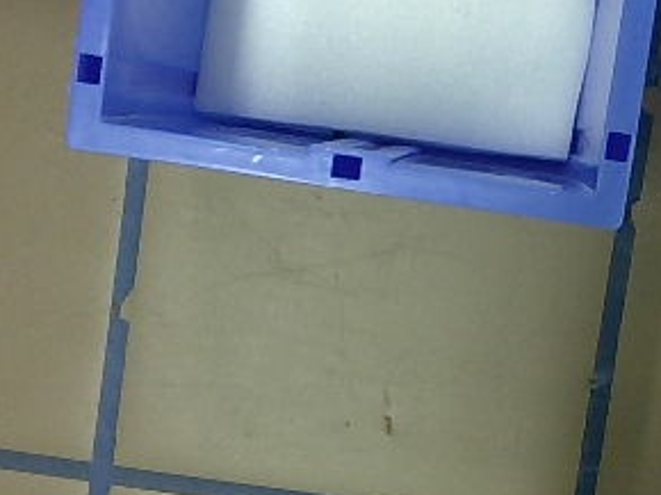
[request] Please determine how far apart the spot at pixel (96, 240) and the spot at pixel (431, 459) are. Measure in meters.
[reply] Straight line: 0.198 m.
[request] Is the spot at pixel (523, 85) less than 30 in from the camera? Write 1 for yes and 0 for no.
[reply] 1
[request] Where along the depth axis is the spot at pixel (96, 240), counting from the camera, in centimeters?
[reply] The spot at pixel (96, 240) sits about 54.4 cm away.
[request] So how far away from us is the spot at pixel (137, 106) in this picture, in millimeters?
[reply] Roughly 426 mm.
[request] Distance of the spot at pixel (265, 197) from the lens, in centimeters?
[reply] Roughly 52.8 cm from the viewpoint.
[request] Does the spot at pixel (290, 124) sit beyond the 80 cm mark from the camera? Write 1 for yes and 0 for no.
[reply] 0
